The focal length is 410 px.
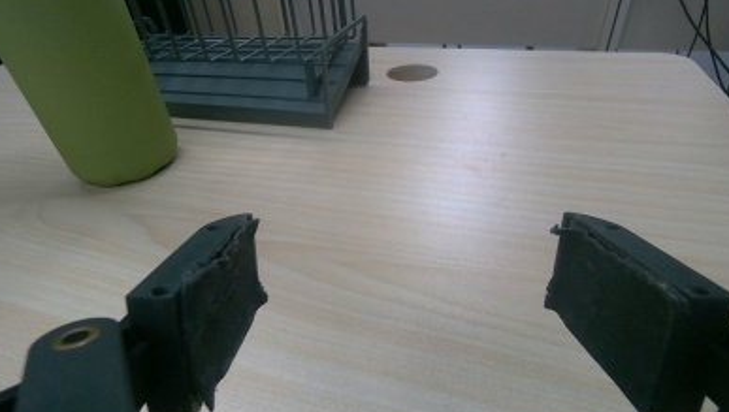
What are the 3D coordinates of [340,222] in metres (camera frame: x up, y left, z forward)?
(-0.009, 0.013, 0.221)

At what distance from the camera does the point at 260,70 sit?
350 mm

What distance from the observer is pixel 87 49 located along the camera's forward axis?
22.2cm

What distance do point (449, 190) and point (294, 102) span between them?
0.491ft

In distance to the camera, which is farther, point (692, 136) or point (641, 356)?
point (692, 136)

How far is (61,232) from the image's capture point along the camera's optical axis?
229 mm

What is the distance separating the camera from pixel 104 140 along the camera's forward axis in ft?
0.810

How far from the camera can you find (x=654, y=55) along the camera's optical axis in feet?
1.281

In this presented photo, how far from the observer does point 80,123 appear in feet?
0.783

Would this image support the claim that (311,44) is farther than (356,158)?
Yes

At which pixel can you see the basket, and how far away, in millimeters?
[255,68], 352 millimeters

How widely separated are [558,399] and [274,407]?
9.8 cm

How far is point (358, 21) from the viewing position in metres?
0.331

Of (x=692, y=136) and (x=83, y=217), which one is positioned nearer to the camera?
(x=83, y=217)

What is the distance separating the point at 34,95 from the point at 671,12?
1.634 m

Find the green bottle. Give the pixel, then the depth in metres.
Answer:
[85,79], 0.228 metres

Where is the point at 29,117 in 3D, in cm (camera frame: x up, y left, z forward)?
(8.2, 31.0, 37.8)

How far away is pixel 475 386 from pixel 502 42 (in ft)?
5.123

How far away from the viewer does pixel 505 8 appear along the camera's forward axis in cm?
140.5
